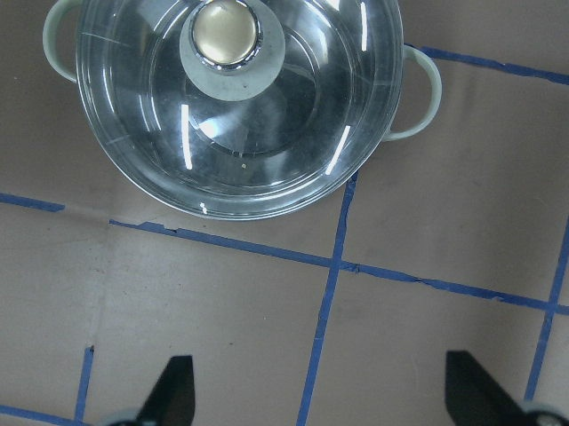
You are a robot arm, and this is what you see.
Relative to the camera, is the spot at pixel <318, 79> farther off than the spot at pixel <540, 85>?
no
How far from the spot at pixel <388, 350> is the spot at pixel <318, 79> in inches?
11.6 inches
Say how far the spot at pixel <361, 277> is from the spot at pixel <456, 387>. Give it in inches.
12.3 inches
